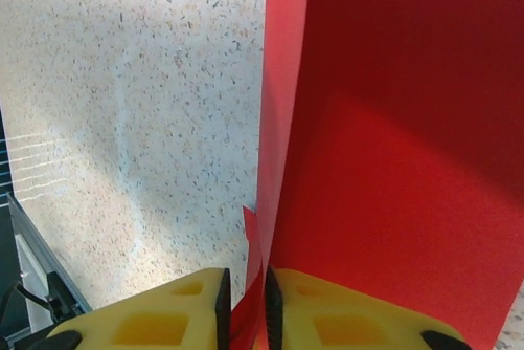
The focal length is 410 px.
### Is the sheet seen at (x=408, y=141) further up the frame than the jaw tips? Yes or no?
Yes.

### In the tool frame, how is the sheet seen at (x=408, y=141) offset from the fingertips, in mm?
The gripper should go 42 millimeters to the right, 23 millimeters up and 27 millimeters forward.

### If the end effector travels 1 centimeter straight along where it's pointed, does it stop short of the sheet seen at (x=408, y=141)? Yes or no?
yes

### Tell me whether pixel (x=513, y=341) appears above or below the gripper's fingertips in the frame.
Pixel (x=513, y=341) appears below the gripper's fingertips in the frame.

